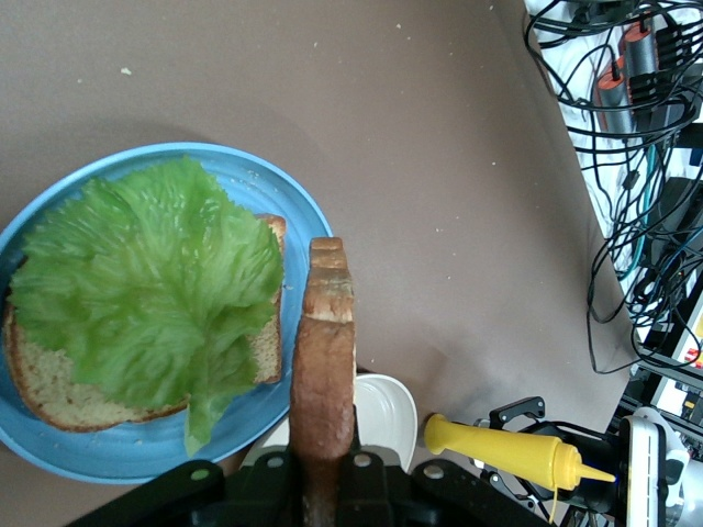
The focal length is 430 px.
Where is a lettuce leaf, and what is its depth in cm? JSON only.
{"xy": [148, 291], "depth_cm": 20.9}
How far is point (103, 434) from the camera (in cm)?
24.2
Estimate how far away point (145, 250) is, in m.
0.20
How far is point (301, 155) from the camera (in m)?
0.28
